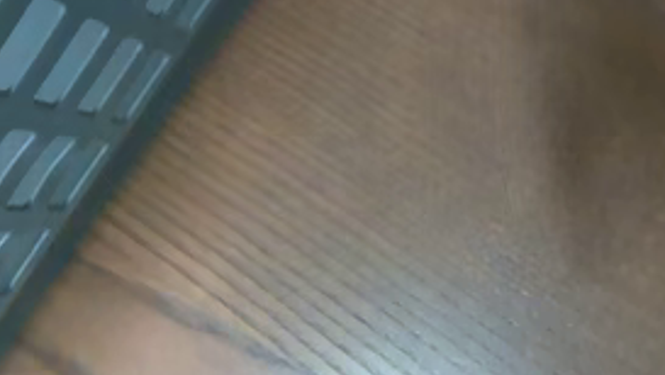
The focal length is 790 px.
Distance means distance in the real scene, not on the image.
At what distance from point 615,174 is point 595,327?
2.21 inches

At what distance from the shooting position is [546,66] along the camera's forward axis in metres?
0.290

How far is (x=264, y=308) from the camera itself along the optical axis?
1.015 feet

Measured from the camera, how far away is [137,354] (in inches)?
12.67

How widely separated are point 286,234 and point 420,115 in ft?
0.226

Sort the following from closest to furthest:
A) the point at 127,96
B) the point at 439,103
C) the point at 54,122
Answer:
1. the point at 54,122
2. the point at 127,96
3. the point at 439,103

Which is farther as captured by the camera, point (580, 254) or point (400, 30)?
point (400, 30)

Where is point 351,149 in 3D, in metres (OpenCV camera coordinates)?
(0.008, -0.014, 0.306)

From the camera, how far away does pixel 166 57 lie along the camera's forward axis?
279 millimetres

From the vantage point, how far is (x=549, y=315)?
28.0 centimetres

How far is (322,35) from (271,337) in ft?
0.387

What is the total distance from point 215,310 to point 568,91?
159 mm

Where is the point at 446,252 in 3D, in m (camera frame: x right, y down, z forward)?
(0.043, 0.024, 0.292)

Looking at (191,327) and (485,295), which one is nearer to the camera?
(485,295)

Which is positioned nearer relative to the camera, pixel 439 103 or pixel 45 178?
pixel 45 178

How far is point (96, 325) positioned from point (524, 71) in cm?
19.6

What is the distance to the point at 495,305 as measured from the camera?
286 millimetres

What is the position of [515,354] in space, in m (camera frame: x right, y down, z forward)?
(0.067, 0.061, 0.282)

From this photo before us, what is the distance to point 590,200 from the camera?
280 millimetres

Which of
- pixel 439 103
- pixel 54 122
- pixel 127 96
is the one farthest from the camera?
pixel 439 103

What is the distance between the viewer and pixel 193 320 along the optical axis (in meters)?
0.317

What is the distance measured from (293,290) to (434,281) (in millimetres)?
55

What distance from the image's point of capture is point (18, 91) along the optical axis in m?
0.216
